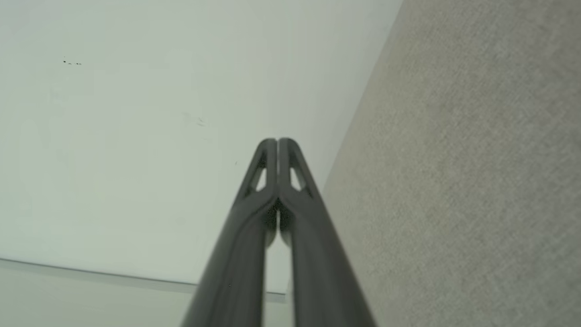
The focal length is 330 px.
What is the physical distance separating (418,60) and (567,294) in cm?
19.7

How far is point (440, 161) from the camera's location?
0.233m

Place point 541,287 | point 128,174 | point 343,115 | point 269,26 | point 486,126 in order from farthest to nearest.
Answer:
point 128,174
point 343,115
point 269,26
point 486,126
point 541,287

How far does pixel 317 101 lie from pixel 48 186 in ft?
2.339

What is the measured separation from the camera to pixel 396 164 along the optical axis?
0.294m

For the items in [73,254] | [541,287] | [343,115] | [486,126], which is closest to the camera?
[541,287]

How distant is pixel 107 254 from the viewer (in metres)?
0.994

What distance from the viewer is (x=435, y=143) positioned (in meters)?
0.242

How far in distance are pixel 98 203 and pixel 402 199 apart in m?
0.833

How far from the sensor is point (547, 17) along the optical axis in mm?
160

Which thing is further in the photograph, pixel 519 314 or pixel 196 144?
pixel 196 144

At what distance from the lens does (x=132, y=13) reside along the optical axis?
0.527m

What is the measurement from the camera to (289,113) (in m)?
0.662

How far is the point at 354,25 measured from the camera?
0.543 m

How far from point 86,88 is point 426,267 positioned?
0.676 metres

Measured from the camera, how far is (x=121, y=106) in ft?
2.139

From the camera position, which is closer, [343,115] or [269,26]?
[269,26]

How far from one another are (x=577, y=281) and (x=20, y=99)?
2.874 feet

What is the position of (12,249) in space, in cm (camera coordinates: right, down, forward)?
(-79.6, 24.9, 90.4)

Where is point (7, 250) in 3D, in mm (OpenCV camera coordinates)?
(-813, 253, 905)

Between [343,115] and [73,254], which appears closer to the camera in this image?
[343,115]

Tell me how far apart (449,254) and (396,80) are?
0.563 ft

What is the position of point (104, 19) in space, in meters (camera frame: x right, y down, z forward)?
(-0.330, -0.253, 0.536)
